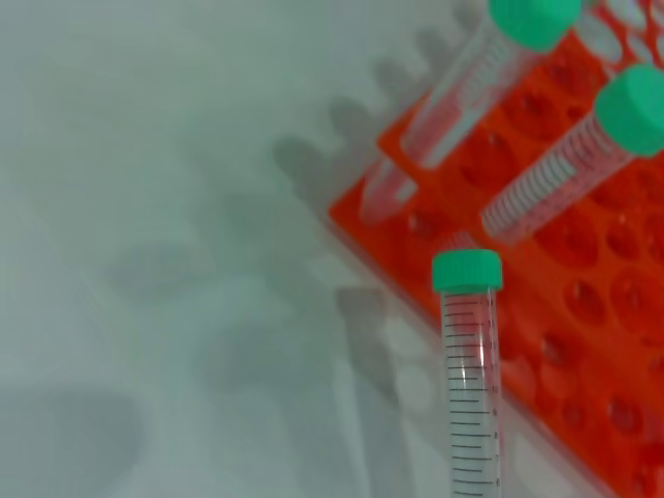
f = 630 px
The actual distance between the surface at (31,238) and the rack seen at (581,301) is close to one hundred seventy-seven millimetres.
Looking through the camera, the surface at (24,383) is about one hundred eighty-three millimetres away.
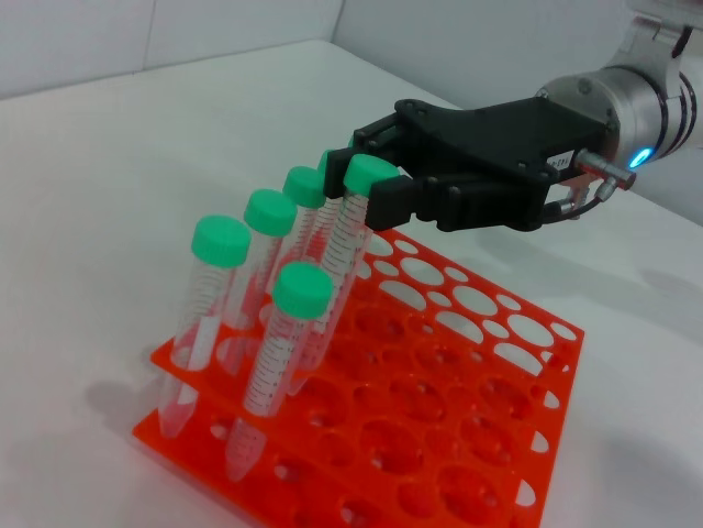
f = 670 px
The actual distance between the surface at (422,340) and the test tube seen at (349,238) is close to ninety-one millimetres.
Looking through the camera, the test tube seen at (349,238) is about two hundred eighty-nine millimetres away.
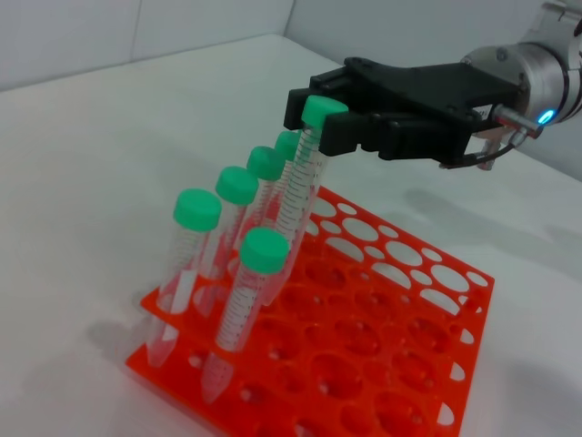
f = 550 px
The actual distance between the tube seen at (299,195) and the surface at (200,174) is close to two hundred twenty-six millimetres.
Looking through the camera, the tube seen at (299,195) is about two hundred ninety-five millimetres away.
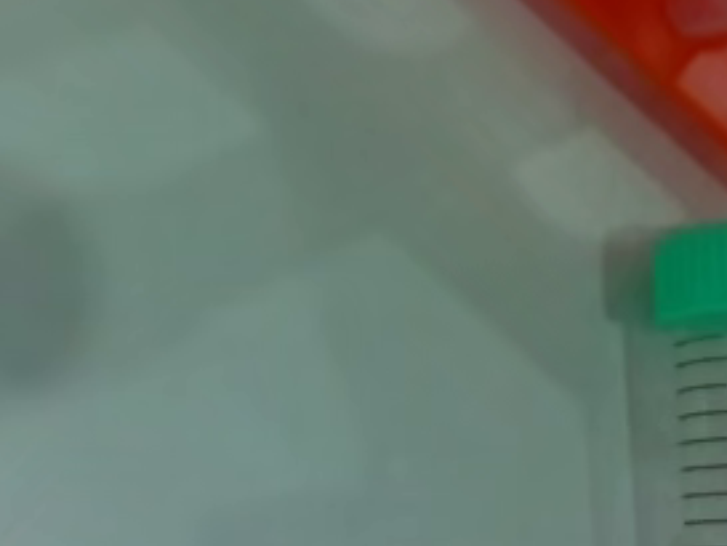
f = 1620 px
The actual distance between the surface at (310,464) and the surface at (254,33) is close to fifty-one millimetres.
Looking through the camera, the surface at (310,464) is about one hundred eighty-four millimetres away.
